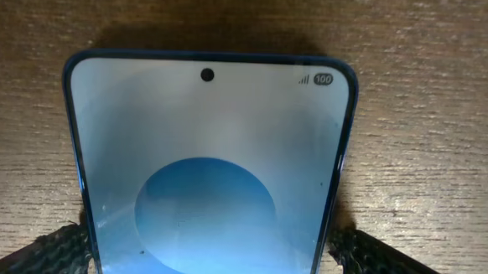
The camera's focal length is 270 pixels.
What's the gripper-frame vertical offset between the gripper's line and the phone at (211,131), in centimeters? 4.3 cm up
